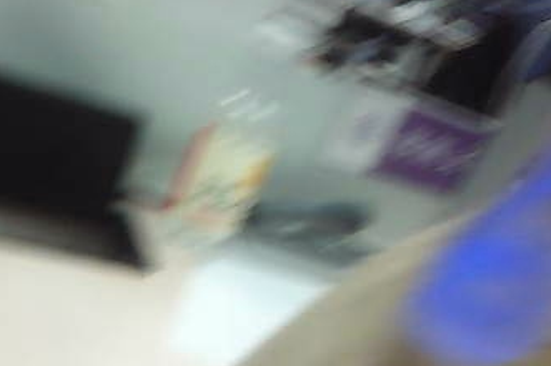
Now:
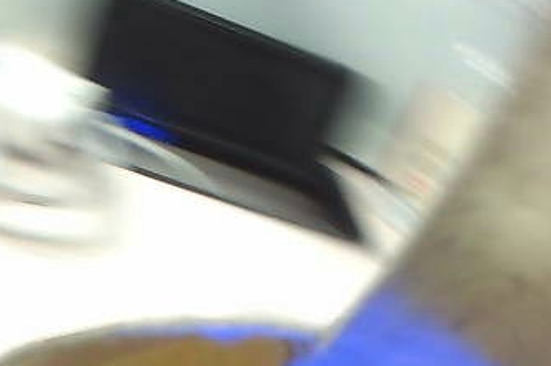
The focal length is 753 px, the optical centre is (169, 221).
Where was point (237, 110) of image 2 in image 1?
[32, 163]
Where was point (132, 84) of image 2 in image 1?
out of view
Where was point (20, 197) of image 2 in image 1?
out of view
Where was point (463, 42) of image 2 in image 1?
[231, 88]
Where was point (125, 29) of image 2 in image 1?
out of view
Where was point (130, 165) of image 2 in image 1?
out of view
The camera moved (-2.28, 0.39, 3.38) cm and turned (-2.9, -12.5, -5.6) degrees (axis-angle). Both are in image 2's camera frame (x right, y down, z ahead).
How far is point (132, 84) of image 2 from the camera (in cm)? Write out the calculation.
Match in image 1: out of view, so can't triangulate
Estimated depth ≈ 59.3 cm
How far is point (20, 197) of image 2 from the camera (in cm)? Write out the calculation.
Match in image 1: out of view, so can't triangulate
Estimated depth ≈ 44.8 cm
